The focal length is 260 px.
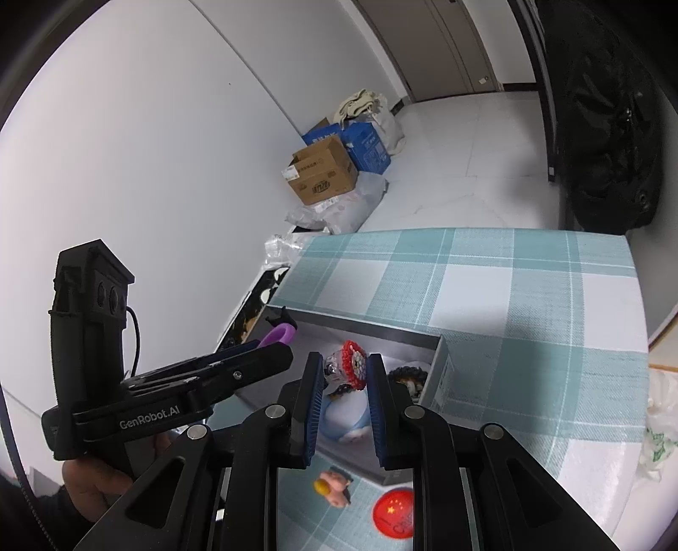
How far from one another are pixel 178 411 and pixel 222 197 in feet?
3.432

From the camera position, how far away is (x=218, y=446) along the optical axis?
6.3 cm

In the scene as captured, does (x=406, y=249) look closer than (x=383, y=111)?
Yes

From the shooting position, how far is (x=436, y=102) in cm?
168.9

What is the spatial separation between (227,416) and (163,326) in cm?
77.8

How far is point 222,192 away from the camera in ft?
3.052

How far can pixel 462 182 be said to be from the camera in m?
0.965

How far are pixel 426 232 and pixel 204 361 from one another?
27.1cm

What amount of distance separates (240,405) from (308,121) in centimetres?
141.1

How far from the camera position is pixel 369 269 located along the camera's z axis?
308 millimetres

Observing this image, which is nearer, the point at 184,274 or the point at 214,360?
the point at 214,360

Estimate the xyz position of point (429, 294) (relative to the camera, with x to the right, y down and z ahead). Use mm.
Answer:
(83, 1, 248)

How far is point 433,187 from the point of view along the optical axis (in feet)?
3.404

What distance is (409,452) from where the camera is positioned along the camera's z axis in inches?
2.51

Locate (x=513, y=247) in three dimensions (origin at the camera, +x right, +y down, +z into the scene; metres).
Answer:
(0.171, -0.047, 0.224)

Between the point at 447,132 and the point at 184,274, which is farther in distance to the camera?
the point at 447,132

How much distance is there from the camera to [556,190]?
0.685 meters

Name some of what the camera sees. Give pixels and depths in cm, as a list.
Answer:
- red badge (394, 513): 13.6 cm
